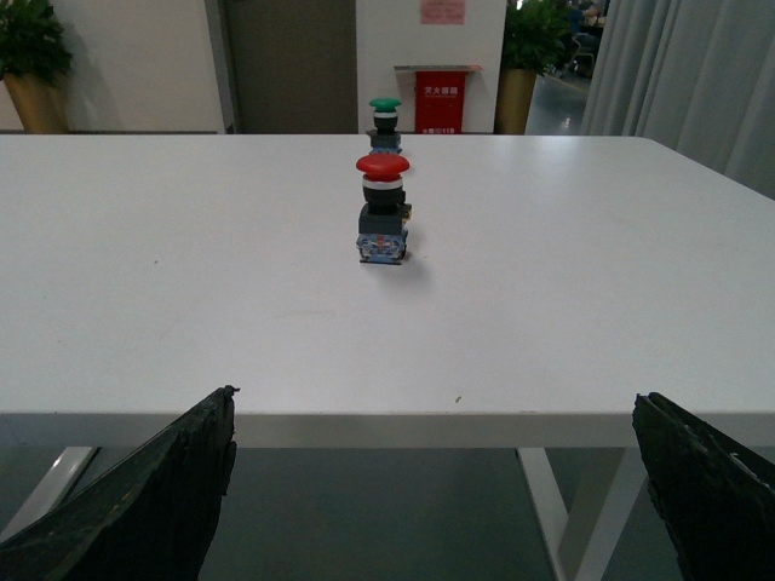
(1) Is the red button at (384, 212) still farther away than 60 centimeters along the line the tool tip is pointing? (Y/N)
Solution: N
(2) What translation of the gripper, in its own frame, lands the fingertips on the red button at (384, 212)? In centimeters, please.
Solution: left 1.2 centimeters, then down 5.1 centimeters, then forward 25.2 centimeters
